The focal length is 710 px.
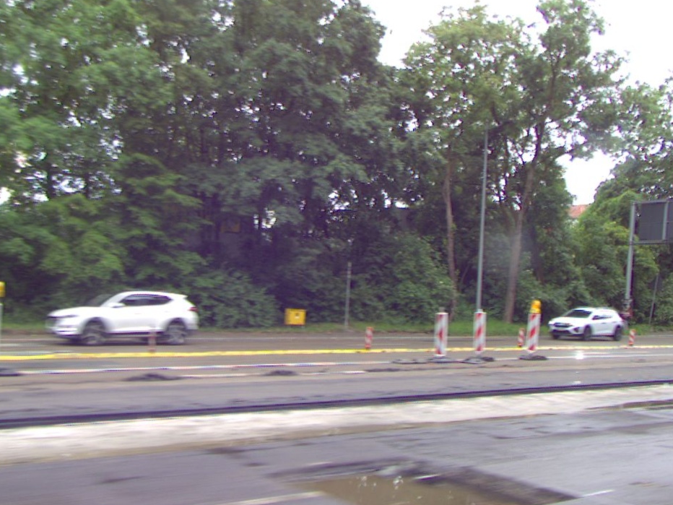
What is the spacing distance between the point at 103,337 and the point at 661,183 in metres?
43.9

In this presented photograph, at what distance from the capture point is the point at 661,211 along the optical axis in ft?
141

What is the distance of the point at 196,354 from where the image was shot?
16877 millimetres

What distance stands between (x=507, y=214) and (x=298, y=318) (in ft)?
48.9

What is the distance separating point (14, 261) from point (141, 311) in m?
9.07

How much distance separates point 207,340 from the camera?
863 inches

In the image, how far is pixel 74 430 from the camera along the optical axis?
25.3ft

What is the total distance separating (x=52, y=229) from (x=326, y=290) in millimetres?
12941

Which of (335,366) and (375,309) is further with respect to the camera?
(375,309)

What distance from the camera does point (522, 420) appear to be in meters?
10.0

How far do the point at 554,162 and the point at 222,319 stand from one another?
1055 inches

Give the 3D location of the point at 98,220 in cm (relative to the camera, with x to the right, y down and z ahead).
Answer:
(-860, -114, 2497)

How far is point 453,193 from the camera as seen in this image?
40883mm

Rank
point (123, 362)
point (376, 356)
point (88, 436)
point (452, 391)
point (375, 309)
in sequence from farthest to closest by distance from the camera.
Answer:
point (375, 309), point (376, 356), point (123, 362), point (452, 391), point (88, 436)

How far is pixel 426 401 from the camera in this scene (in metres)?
11.4

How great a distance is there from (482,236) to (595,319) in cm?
692

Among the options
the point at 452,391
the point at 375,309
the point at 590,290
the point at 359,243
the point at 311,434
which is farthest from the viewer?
the point at 590,290

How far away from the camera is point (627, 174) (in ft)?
180

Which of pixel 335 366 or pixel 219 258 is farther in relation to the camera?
pixel 219 258

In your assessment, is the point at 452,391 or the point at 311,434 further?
the point at 452,391

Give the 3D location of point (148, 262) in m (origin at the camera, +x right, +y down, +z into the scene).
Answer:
(-7.15, 0.33, 26.33)

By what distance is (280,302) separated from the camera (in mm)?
31973

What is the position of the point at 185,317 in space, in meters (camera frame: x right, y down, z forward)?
(-4.79, 1.96, 22.12)
